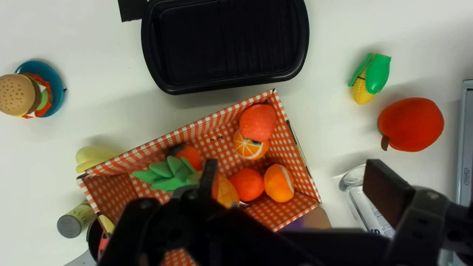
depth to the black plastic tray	17.5 inches.
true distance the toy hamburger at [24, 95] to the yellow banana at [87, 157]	5.3 inches.
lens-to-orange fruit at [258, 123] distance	14.0 inches.
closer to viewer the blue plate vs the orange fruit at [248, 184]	The orange fruit.
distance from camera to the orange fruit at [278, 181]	15.2 inches.
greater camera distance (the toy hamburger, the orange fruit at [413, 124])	The toy hamburger.
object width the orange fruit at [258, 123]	1.9 inches.
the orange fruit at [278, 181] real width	1.6 inches.
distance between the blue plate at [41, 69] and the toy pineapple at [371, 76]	21.2 inches.
